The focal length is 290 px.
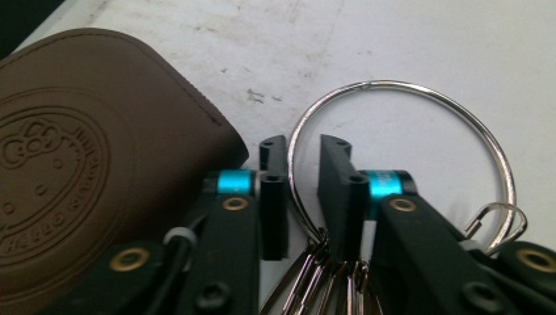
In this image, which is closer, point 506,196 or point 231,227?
point 231,227

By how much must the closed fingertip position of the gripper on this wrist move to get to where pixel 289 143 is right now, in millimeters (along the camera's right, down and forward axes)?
(-5, -13, 6)

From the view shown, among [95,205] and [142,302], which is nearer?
[142,302]

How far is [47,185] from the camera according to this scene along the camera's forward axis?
0.269 ft

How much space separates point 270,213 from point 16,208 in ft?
0.235

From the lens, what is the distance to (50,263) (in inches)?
2.92

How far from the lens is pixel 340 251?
0.080 m

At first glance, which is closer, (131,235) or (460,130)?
(131,235)

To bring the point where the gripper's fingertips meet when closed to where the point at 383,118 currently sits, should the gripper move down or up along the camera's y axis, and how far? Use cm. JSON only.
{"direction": "up", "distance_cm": 2.4}

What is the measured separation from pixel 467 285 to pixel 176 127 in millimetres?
83

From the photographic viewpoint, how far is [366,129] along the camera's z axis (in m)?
0.122

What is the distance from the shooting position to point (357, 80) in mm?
132

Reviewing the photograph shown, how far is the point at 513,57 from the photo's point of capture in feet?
0.455

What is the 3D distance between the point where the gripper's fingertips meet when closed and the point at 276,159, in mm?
33

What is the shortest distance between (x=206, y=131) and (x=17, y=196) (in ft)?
0.184

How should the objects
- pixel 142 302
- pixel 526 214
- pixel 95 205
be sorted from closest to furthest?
pixel 142 302
pixel 95 205
pixel 526 214

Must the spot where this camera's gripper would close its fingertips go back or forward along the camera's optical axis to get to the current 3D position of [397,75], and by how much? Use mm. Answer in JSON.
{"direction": "forward", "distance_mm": 20}

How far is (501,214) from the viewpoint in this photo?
108 mm

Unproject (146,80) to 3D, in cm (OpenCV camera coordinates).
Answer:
(-4.5, -2.6, 9.8)

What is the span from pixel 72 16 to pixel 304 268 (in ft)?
0.558

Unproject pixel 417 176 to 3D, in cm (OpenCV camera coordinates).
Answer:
(5.6, 0.8, 11.4)

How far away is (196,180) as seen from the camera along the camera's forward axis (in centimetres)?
8.7

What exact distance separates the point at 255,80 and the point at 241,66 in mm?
11

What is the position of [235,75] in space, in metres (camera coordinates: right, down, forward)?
(-0.020, -0.038, 0.133)

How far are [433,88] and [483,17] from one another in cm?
5.9

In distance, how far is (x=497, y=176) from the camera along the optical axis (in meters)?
0.114

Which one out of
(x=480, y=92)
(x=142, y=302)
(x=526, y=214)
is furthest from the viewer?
(x=480, y=92)
